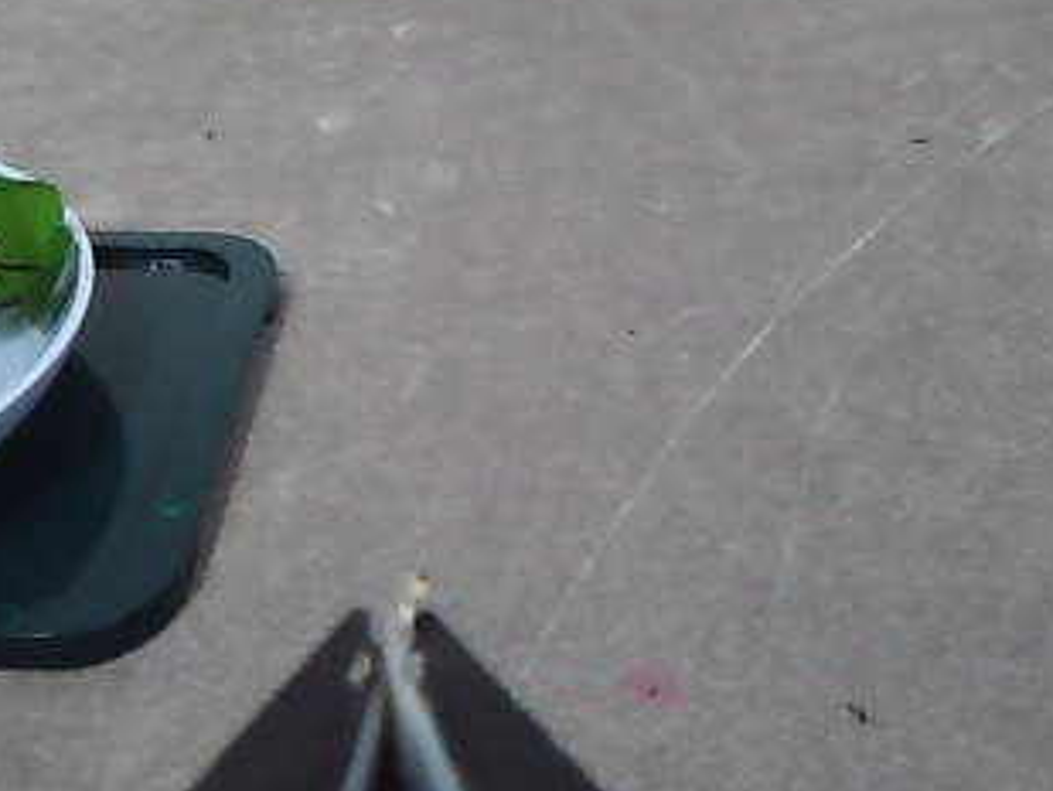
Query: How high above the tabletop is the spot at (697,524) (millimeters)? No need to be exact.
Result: 0 mm
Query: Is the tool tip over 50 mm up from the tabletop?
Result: yes
